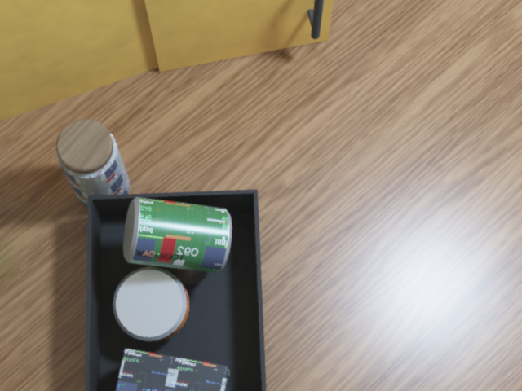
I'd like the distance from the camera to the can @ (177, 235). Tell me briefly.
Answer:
From the lens, the can @ (177, 235) is about 43 inches away.
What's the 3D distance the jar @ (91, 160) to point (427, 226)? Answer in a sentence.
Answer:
As the crow flies, the jar @ (91, 160) to point (427, 226) is 17 inches.
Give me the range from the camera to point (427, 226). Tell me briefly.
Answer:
Measured from the camera, point (427, 226) is 48 inches away.
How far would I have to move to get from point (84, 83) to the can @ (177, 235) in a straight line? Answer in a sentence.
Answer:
In the real scene, point (84, 83) and the can @ (177, 235) are separated by 12 inches, point to point.
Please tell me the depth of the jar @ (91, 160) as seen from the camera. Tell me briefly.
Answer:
From the lens, the jar @ (91, 160) is about 43 inches away.
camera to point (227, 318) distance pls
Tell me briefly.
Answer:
Measured from the camera, point (227, 318) is 47 inches away.
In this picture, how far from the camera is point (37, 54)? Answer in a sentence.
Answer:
From the viewpoint of this photo, point (37, 54) is 46 inches away.
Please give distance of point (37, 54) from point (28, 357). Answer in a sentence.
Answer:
Taking depth into account, point (37, 54) and point (28, 357) are 14 inches apart.
